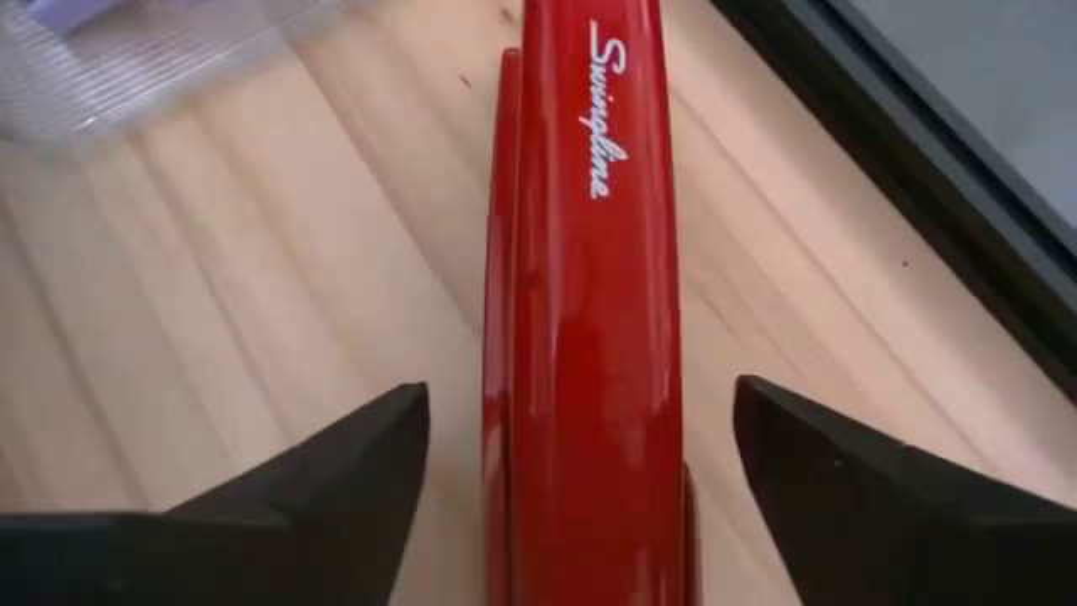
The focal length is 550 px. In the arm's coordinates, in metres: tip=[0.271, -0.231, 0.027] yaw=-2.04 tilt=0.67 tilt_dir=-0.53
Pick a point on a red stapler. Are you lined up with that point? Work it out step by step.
Red stapler: at (588, 288)
Spot straight below the gripper: (585, 398)
Error right in the image ≈ -0.003 m
Error up in the image ≈ 0.014 m
Image right, in the arm's axes = (cos(yaw), sin(yaw)) = (cos(-2.04), sin(-2.04)) = (-0.452, -0.892)
Image up, in the arm's axes = (-sin(yaw), cos(yaw)) = (0.892, -0.452)
Move = error right × image right + error up × image up = -0.003 × (-0.452, -0.892) + 0.014 × (0.892, -0.452) = (0.014, -0.004) m
Goal = tip + move = (0.271, -0.231) + (0.014, -0.004) = (0.285, -0.235) m
Distance to move = √(0.014² + (-0.004)²) = 0.015 m
Lined up (within 0.02 m)? 0.015 < 0.02, so yes
